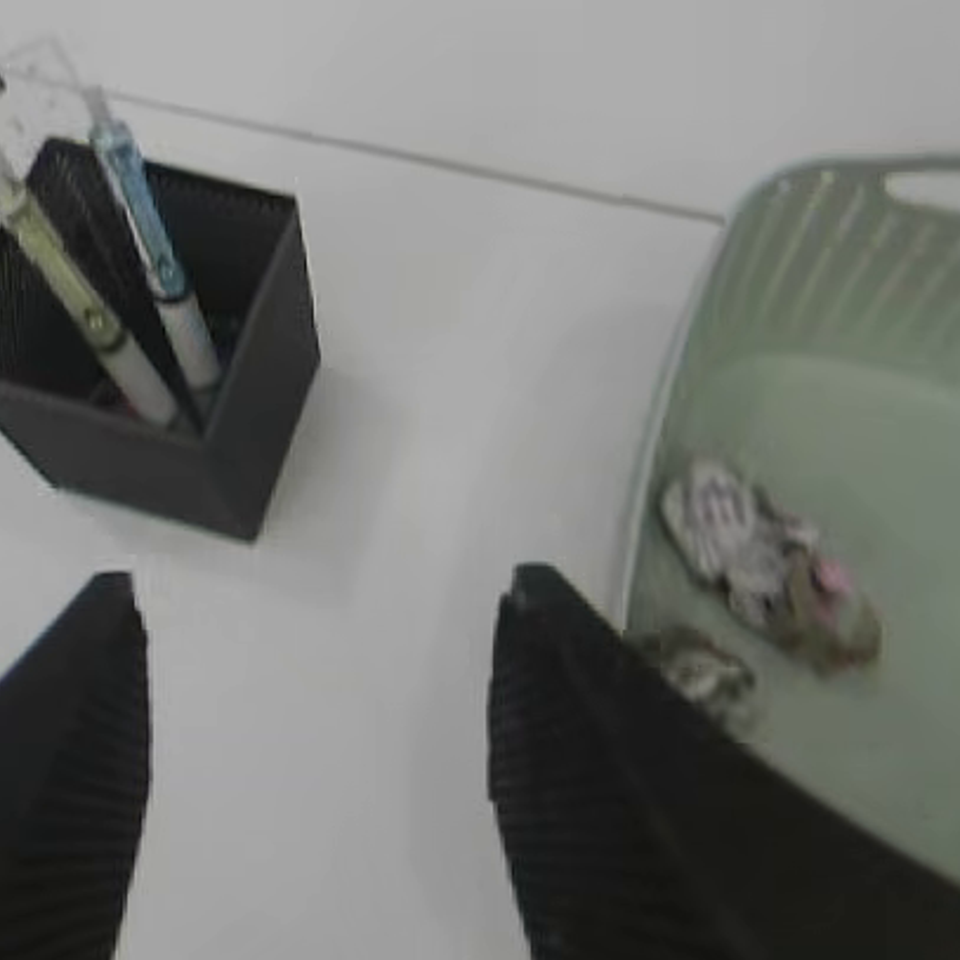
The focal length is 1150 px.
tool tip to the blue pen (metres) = 0.198
